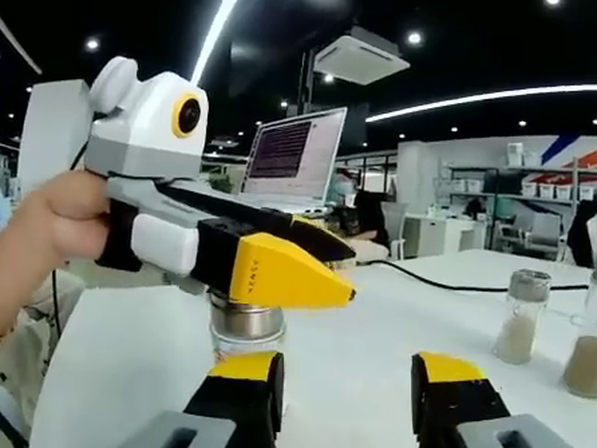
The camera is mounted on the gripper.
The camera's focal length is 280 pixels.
Operator: Out of point (572, 177) and the laptop screen seen at (293, 158), which is closer in?
Robot: The laptop screen seen at (293, 158).
Operator: Where along the depth axis is point (382, 225), counting from the camera, in meters?
Robot: 2.20 m.
Operator: Which has the larger distance to the camera, point (269, 353) or point (400, 300)?
Robot: Point (400, 300).
Operator: Report the point-to-point distance between point (388, 111) and the laptop screen seen at (293, 158). In meters, please.
Robot: 4.45 m.
